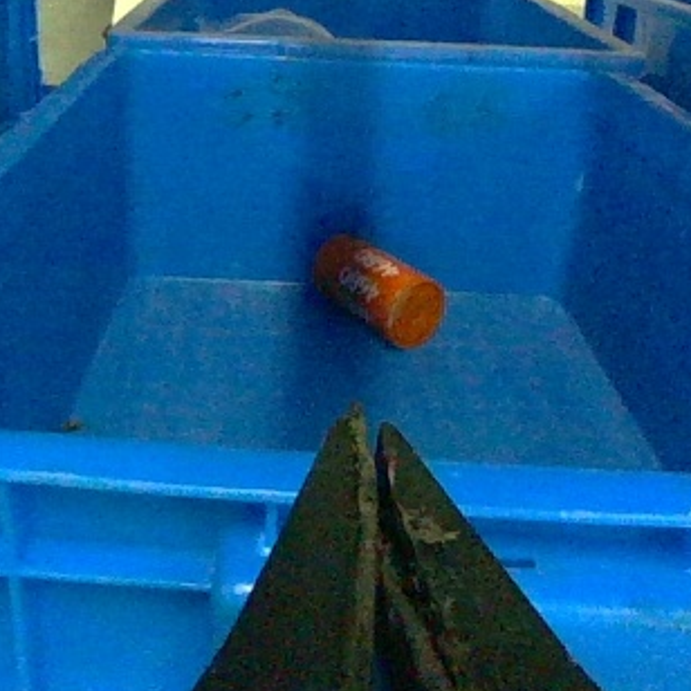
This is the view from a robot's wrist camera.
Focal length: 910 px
To push the large blue container @ 478,10 off the farther of the photo's left and right edges, which side of it do I poke, left or right?
right
To push the large blue container @ 478,10 off the nearer of the photo's left and right edges, which side of it do I poke, right or left?
left
